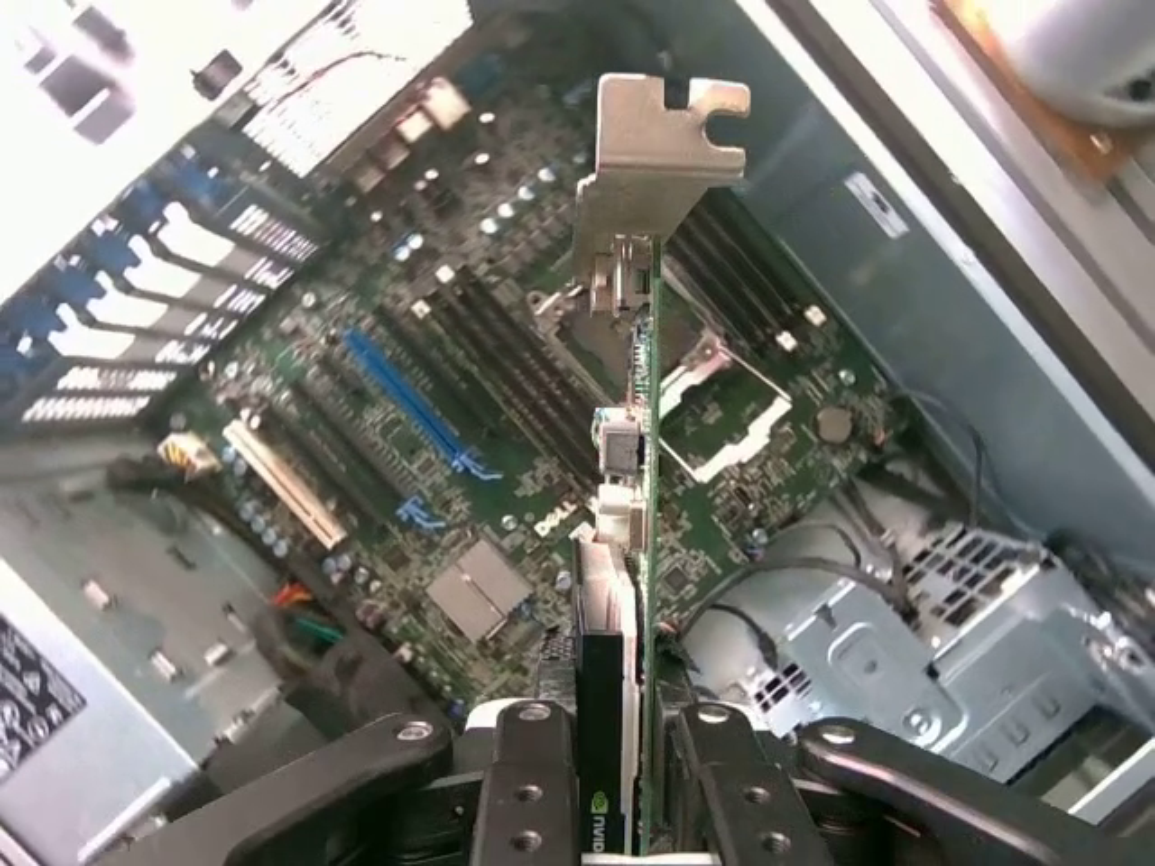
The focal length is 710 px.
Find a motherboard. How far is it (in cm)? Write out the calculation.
Pixel: (399, 419)
Endpoints: (313, 569), (731, 192)
Size in pixels = √((731 - 313)² + (569 - 192)²) = 563 px
Actual size ≈ 31.3 cm
Distance from the camera = focal length × actual size / size in pixels = 710 × 31.3 / 563 = 39.5 cm
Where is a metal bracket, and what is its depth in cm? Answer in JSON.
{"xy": [656, 163], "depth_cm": 11.3}
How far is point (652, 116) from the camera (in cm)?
11.2
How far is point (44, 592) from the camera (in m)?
0.258
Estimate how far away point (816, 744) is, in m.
0.096
